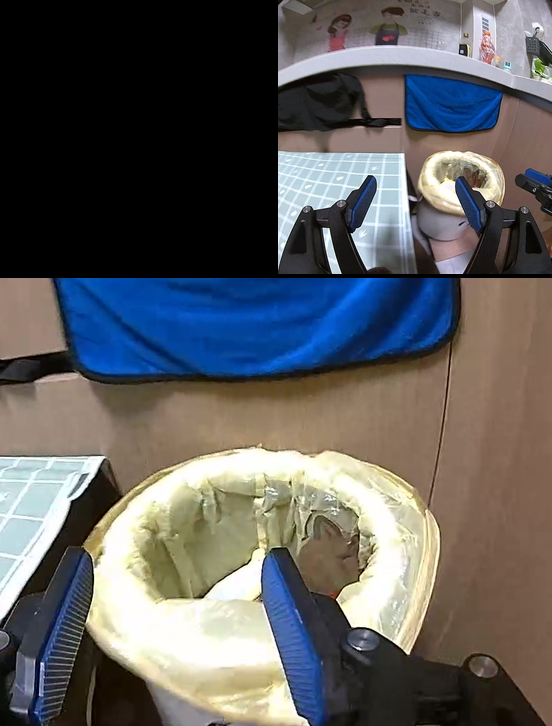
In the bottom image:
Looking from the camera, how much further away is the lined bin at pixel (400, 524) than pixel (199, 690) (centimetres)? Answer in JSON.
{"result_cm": 7.5}
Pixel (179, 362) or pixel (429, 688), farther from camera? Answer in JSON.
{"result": "pixel (179, 362)"}
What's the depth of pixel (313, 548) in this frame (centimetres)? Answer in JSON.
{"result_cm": 42.8}
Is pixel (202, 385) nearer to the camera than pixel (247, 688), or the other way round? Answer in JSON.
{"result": "pixel (247, 688)"}
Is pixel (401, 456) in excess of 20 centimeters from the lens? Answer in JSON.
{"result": true}
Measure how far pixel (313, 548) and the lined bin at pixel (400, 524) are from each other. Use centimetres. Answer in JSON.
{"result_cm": 12.7}
